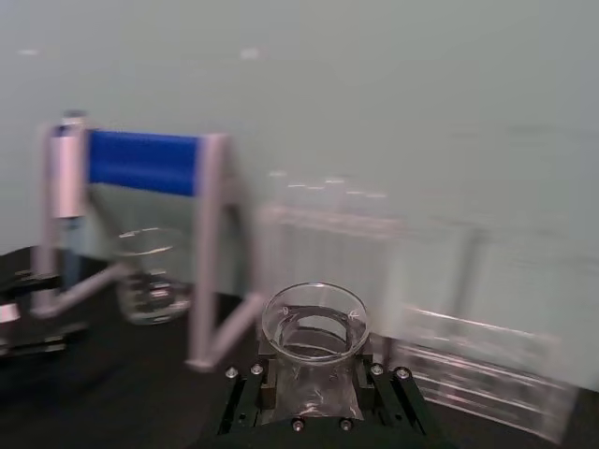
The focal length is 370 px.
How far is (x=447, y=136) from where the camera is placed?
15.19 inches

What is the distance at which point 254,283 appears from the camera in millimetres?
552

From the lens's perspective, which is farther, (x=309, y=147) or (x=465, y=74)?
(x=309, y=147)

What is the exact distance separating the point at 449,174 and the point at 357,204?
0.106 meters

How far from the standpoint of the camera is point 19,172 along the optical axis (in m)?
0.726

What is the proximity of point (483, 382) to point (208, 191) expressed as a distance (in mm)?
379

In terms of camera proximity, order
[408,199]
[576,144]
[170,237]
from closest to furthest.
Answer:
[576,144], [408,199], [170,237]

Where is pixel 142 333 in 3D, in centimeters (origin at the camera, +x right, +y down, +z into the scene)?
(-21.4, 15.1, 50.9)

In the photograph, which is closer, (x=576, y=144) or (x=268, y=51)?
(x=576, y=144)

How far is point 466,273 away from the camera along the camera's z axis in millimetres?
429

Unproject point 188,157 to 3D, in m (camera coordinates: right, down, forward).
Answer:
(-0.124, -0.077, 0.420)

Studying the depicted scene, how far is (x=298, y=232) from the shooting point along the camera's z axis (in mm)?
502

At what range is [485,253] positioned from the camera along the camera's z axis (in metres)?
0.413

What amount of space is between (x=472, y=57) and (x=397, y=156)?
0.119 m

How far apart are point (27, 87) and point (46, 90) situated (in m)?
0.048

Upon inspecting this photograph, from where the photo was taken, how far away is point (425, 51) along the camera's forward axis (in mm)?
368

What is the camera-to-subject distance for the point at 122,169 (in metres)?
0.461

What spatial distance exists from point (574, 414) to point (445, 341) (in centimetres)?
14.1

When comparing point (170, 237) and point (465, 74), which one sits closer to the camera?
point (465, 74)

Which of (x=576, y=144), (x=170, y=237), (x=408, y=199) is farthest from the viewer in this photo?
(x=170, y=237)

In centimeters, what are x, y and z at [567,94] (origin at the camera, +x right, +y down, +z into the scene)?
(24.6, -11.8, 33.2)

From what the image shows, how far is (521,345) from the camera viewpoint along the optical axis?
0.421 meters

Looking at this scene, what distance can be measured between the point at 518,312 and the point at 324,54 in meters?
0.368
